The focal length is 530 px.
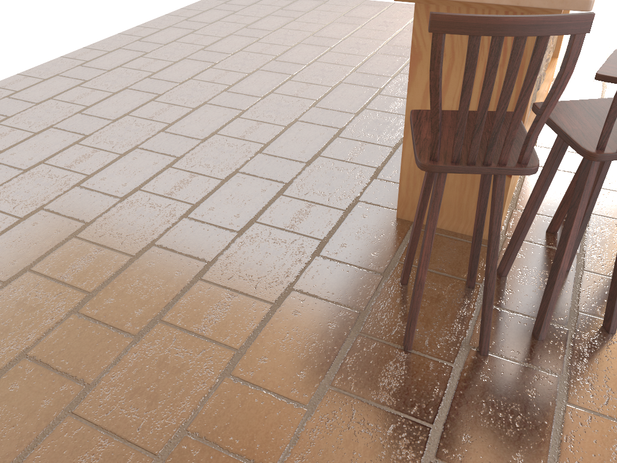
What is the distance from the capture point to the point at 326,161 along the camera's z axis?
11.3 ft

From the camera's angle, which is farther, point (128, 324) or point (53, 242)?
point (53, 242)

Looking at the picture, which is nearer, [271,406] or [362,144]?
[271,406]

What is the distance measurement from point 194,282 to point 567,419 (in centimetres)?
166

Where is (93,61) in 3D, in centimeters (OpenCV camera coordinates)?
(-208, -164, 516)

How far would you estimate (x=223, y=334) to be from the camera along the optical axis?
2276 millimetres

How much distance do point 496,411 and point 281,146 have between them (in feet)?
7.46

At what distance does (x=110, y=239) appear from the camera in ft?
9.33

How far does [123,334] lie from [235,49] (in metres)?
3.79

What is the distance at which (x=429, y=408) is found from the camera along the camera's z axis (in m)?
1.96

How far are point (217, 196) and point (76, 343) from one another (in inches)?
47.7

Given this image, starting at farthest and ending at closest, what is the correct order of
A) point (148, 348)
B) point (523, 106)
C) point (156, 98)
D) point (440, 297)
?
point (156, 98) → point (440, 297) → point (148, 348) → point (523, 106)

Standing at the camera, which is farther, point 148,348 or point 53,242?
point 53,242

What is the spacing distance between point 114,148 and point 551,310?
292 centimetres

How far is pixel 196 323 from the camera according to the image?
2.33 m

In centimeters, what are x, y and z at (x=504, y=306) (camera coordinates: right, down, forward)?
(87, 33, 236)

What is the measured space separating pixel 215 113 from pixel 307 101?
28.8 inches

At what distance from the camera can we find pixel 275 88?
14.7ft

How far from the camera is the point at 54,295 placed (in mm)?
2499

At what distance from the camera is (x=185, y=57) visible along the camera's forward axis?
17.0 ft

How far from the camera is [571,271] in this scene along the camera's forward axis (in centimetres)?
254

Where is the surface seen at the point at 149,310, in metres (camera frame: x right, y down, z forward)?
(-0.72, 0.35, 2.41)

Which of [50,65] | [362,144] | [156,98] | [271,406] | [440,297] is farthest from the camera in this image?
[50,65]
